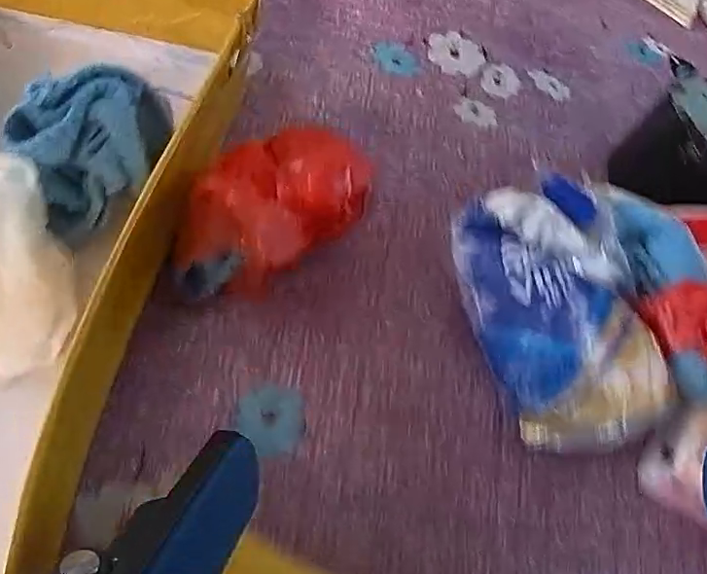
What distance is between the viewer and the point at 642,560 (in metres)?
0.16

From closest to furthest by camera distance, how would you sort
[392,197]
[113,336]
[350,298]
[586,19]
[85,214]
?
[113,336] → [85,214] → [350,298] → [392,197] → [586,19]

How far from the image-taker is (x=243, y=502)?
0.350ft

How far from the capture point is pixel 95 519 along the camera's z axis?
145 mm

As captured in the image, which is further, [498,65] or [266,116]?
[498,65]

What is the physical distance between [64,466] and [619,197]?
0.661 feet

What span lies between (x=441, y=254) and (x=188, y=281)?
0.295ft

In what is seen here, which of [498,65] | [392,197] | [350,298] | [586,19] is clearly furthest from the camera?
[586,19]

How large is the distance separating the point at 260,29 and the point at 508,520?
224 millimetres

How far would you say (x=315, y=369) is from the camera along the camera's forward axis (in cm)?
18.0

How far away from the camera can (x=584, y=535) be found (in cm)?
16.6

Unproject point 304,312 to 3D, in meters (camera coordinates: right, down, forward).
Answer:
(-0.016, 0.008, 0.189)

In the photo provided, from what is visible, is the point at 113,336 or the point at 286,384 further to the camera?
the point at 286,384

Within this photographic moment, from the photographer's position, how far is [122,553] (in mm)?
78

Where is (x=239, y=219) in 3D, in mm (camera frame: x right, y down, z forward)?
(-30, -17, 155)

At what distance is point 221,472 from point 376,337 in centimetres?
9.7

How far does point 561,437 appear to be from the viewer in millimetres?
166

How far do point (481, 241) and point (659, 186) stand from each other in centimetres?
10.4

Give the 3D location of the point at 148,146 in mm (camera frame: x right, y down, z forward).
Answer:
(-64, -41, 172)

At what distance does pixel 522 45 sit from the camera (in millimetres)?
290

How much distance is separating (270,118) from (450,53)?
0.331 feet

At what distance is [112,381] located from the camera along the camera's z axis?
0.15 m
